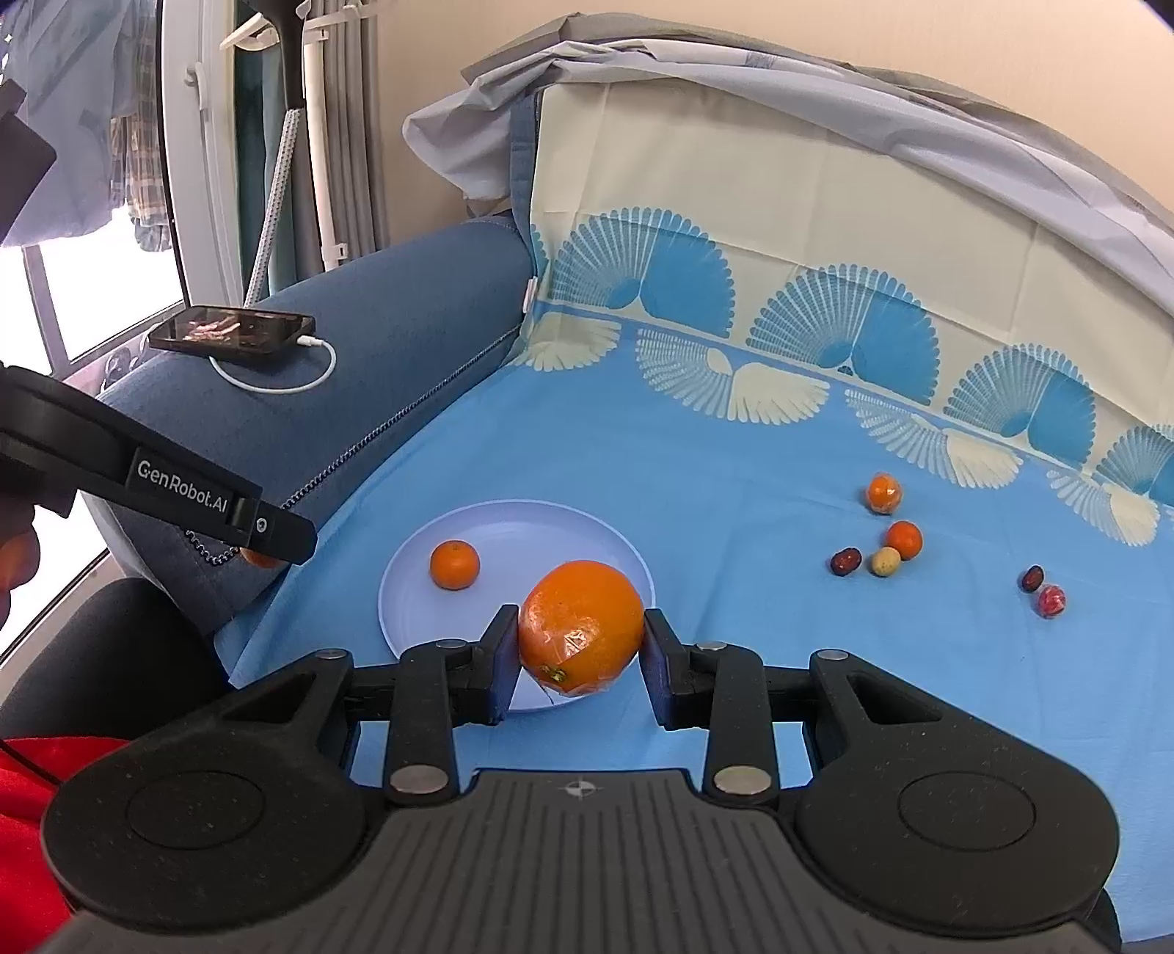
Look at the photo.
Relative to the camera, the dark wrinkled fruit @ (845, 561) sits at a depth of 43.3 cm.
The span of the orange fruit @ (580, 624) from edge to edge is 3.3 cm.
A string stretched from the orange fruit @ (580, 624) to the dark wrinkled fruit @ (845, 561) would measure 38.4 cm.
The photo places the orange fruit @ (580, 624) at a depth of 12.4 cm.
